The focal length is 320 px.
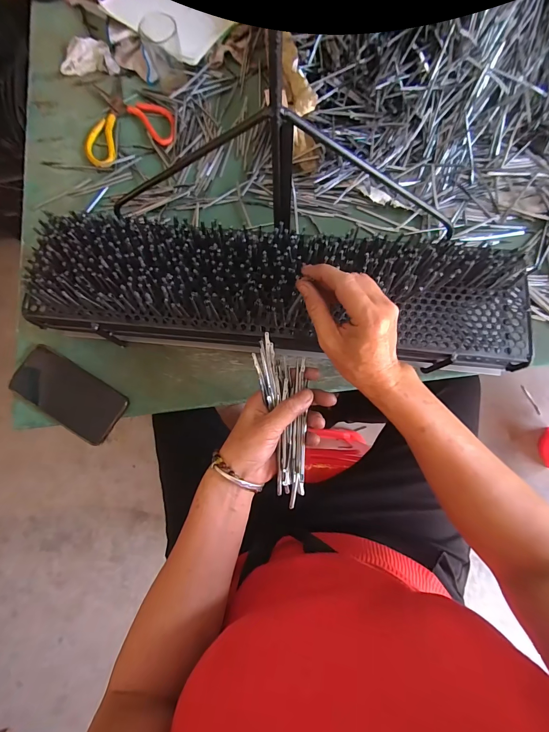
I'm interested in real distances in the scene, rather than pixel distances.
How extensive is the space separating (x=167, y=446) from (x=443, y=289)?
485 mm

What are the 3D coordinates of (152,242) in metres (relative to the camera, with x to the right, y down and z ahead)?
(-0.141, -0.143, 0.371)

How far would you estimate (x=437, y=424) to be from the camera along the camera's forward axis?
0.948 feet

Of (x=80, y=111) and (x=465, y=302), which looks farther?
(x=80, y=111)

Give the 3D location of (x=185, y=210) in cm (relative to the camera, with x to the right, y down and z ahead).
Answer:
(-14.5, -25.1, 52.1)

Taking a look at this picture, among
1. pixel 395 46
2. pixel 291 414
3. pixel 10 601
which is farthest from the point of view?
pixel 10 601

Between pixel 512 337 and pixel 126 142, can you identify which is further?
pixel 126 142

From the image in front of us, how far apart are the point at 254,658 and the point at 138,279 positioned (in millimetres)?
363

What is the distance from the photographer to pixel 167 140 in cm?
53.7

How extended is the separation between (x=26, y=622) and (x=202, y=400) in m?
1.08

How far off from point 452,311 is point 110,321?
1.365 feet

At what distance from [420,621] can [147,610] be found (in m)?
0.24

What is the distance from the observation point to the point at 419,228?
50.2 centimetres

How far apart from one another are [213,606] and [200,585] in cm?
2.5

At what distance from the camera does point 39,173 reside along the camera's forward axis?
1.746ft

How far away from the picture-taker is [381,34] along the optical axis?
461mm

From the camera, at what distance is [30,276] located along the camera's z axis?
377 mm

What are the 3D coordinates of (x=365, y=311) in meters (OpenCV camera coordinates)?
(0.073, -0.044, 0.256)

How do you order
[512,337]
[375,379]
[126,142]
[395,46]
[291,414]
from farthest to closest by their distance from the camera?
1. [126,142]
2. [395,46]
3. [512,337]
4. [291,414]
5. [375,379]

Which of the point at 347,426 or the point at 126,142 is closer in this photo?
the point at 126,142

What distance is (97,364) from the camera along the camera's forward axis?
47.0cm

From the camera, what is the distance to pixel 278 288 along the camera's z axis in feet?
1.16

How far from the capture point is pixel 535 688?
0.19 meters
